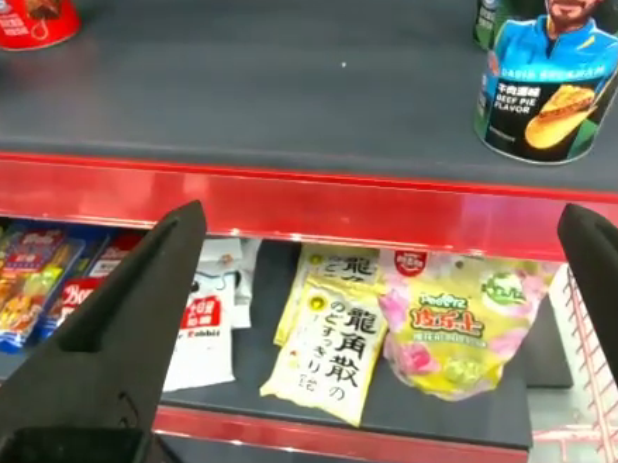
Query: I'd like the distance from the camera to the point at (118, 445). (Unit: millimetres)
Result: ~66 mm
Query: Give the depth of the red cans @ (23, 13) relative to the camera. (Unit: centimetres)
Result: ~36.6 cm
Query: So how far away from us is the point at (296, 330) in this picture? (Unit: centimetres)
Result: ~62.5 cm
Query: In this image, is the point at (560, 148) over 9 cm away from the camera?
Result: Yes
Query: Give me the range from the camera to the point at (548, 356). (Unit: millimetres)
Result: ~1068 mm
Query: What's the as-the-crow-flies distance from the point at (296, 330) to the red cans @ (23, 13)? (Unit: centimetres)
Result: ~43.8 cm
